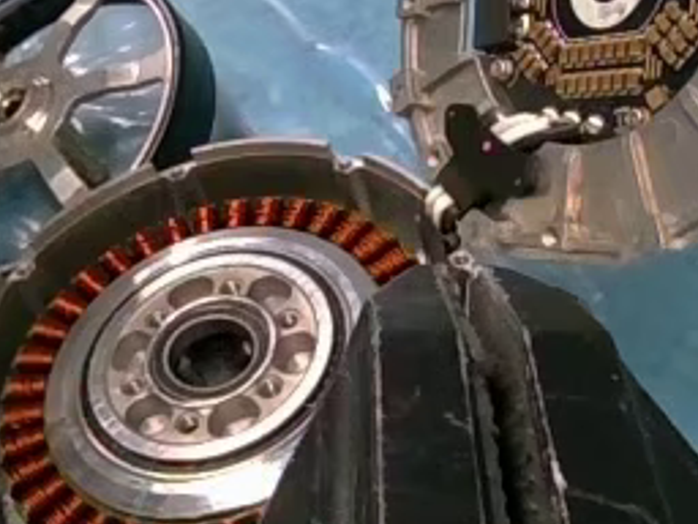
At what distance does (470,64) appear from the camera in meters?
0.19

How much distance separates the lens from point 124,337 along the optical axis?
0.623ft

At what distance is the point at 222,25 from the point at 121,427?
14.9cm

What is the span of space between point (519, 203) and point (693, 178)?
1.34 inches

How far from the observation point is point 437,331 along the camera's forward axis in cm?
8.2

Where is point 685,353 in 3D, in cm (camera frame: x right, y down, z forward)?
(6.1, 1.7, 19.6)

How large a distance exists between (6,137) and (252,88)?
0.06 meters

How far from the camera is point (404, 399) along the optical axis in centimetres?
7.4

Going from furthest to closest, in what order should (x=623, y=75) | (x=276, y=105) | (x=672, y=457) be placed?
1. (x=276, y=105)
2. (x=623, y=75)
3. (x=672, y=457)

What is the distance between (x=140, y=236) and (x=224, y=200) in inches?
0.71

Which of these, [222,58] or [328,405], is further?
[222,58]

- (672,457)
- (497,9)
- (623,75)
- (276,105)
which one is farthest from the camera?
(276,105)

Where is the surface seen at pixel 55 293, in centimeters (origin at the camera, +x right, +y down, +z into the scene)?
(-5.6, 0.6, 20.6)

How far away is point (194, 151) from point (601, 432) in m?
0.15

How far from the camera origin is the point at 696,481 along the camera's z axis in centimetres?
7.0

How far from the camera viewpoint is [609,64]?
0.17 m

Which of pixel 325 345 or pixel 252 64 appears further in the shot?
pixel 252 64

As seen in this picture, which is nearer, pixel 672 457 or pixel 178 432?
pixel 672 457

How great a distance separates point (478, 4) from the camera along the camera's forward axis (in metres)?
0.19

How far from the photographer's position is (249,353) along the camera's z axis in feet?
0.62

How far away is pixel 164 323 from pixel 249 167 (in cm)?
3.8

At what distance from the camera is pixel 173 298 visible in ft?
0.64

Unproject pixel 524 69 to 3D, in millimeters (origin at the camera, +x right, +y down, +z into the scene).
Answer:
(29, -32, 179)
